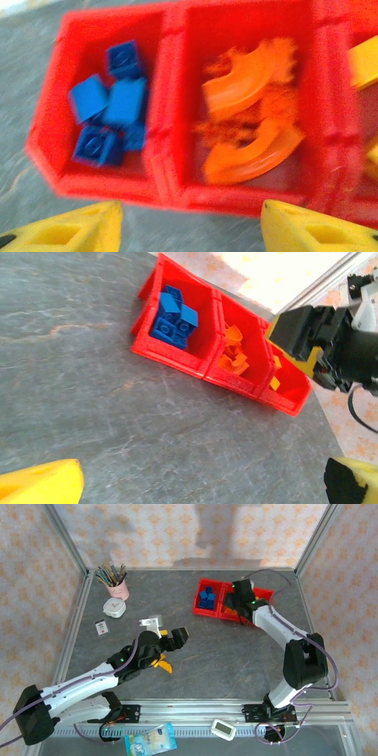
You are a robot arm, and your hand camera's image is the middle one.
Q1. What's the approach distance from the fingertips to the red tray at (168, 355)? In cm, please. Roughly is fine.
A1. 27cm

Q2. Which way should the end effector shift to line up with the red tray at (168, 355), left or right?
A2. Left

